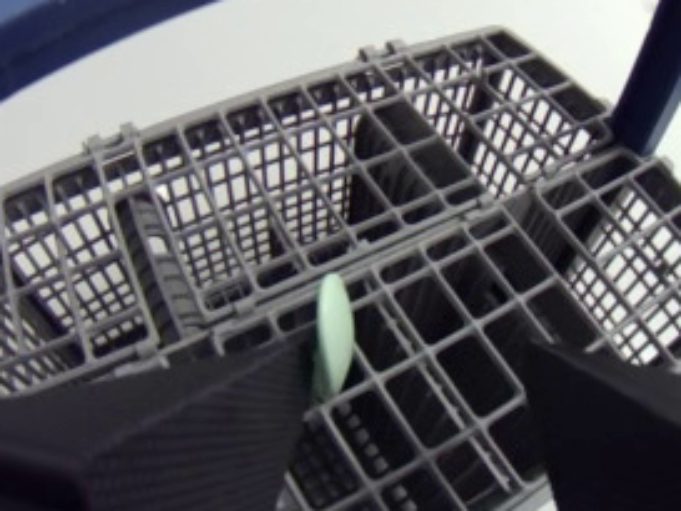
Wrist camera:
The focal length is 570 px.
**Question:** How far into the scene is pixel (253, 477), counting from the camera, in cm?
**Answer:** Its depth is about 8.4 cm.

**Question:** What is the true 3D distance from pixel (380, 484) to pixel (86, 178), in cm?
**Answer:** I get 12.3 cm.

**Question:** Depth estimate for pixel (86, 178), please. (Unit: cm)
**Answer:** The depth is 16.3 cm.

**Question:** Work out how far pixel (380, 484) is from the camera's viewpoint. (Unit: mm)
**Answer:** Somewhere near 116 mm.

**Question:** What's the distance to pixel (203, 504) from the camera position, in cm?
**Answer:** 6.7 cm.

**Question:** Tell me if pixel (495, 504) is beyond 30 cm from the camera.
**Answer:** no

